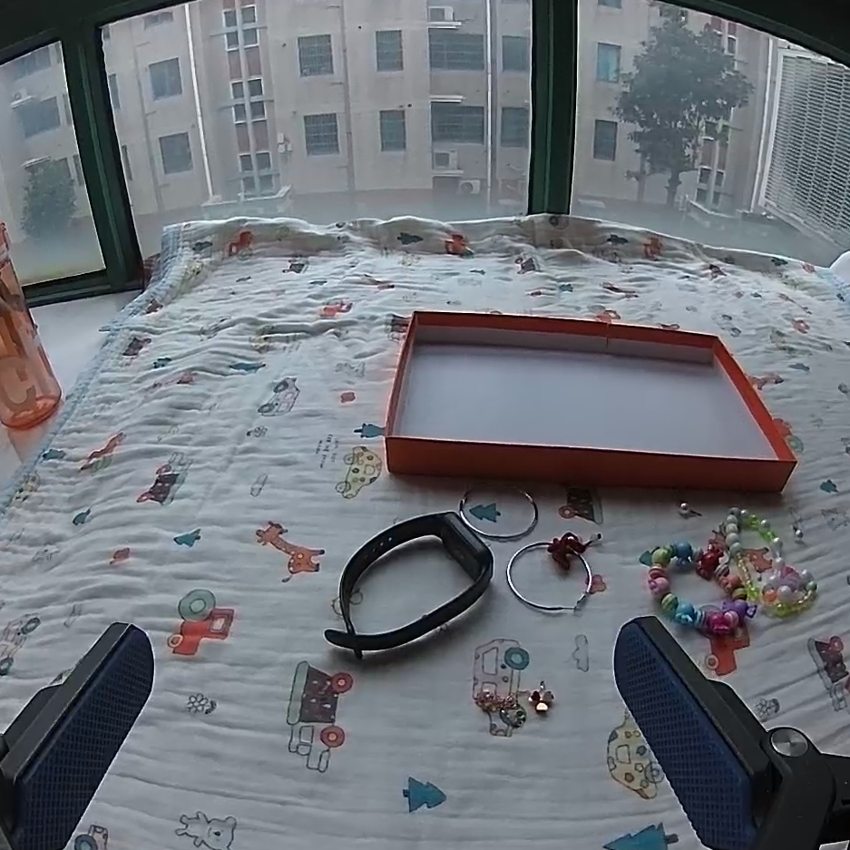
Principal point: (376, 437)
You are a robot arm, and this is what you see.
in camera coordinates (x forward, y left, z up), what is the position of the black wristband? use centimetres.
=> (30.2, -4.5, -4.6)
